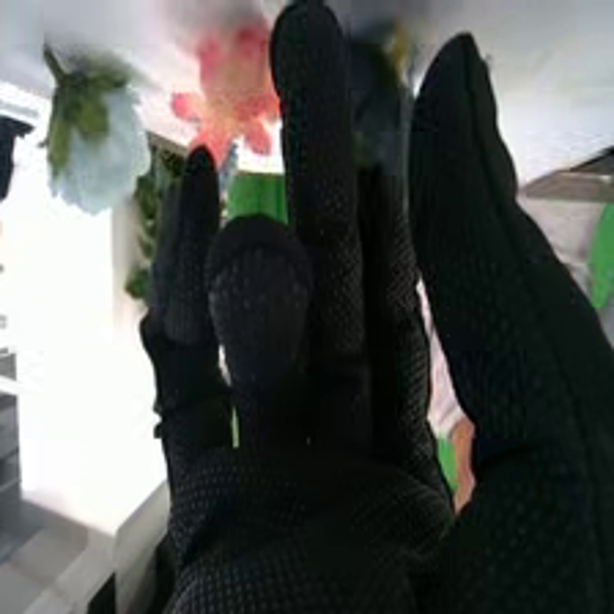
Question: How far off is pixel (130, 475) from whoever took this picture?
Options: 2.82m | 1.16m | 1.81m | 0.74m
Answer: 2.82m

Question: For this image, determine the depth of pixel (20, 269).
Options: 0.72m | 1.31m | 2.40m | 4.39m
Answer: 2.40m

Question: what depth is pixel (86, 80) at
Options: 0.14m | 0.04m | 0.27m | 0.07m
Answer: 0.14m

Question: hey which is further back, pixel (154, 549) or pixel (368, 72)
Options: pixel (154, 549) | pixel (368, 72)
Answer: pixel (154, 549)

